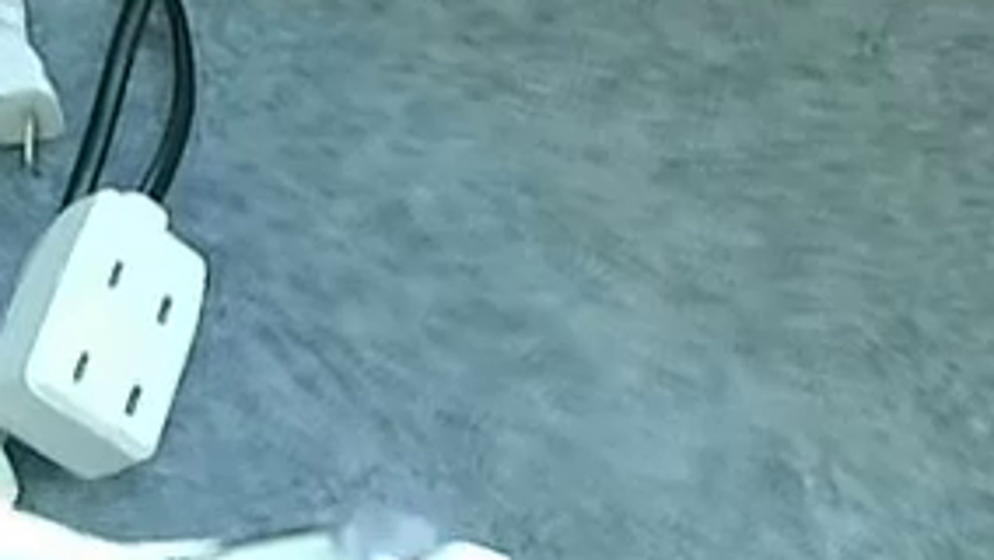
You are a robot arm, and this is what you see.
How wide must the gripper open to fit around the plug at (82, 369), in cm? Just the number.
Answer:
3.6
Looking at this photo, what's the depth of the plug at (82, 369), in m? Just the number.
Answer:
0.297
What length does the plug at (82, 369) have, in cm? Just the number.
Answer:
5.4
